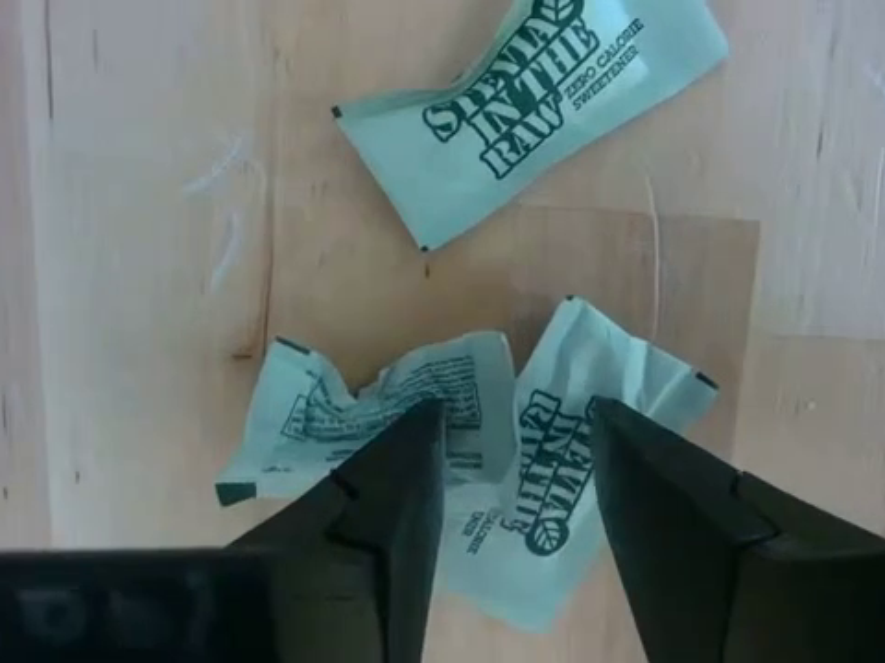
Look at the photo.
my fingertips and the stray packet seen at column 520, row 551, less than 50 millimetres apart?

Yes.

